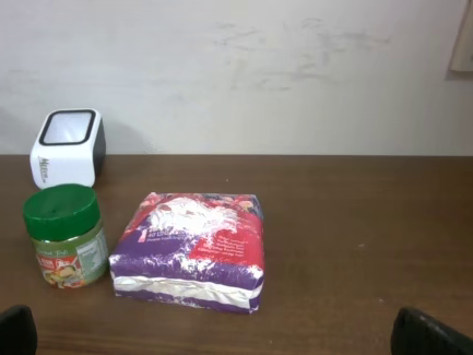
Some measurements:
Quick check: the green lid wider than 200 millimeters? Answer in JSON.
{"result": false}

